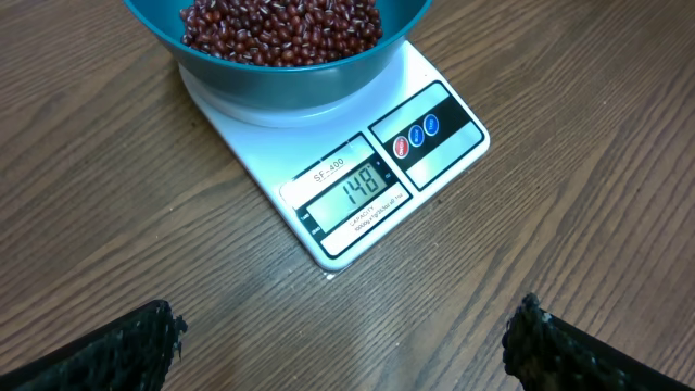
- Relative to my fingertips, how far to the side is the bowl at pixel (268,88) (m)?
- 0.038 m to the left
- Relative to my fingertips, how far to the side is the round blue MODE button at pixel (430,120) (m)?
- 0.057 m to the right
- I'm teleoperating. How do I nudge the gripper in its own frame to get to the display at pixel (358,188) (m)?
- 0.007 m to the right / 0.023 m down / 0.135 m forward
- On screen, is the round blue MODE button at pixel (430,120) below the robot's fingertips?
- no
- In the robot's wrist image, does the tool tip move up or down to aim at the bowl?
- up
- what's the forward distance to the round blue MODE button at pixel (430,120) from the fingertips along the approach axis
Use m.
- around 0.174 m
